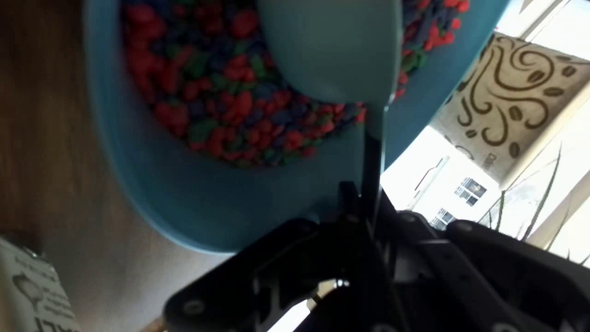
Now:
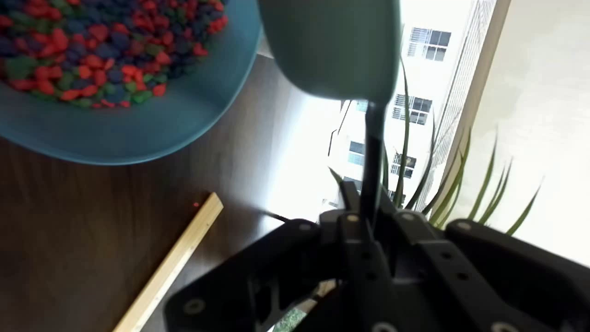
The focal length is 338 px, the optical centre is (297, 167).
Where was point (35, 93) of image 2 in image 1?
[205, 152]
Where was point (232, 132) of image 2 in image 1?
hidden
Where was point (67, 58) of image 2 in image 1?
[244, 121]
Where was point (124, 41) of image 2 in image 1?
[301, 109]
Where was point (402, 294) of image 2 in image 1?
on the gripper
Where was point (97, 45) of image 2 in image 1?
[274, 111]
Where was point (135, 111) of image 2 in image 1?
[280, 173]
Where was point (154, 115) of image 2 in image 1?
[296, 180]
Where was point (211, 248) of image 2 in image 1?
hidden
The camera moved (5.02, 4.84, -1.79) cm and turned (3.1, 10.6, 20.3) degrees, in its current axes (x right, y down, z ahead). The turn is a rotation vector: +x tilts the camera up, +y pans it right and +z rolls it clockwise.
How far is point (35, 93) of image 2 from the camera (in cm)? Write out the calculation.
In image 1: (205, 152)
Lens distortion: small
Corrected for the turn = (205, 152) rotated by (-3.1, -10.6, -20.3) degrees = (138, 216)
Parallax in y = 216 - 93 = 123 px
Pixels from centre = 216 - 167 = 49 px
Depth = (focal length × move down - pixels from centre × move ahead) / parallax = (338 × 4.84 - 49 × (-1.79)) / 123 = (1635.92 - (-87.71)) / 123 = 1723.63 / 123 = 14.0 cm
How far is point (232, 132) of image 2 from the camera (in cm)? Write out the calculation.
In image 1: hidden, so can't triangulate
Estimated depth ≈ 33.5 cm
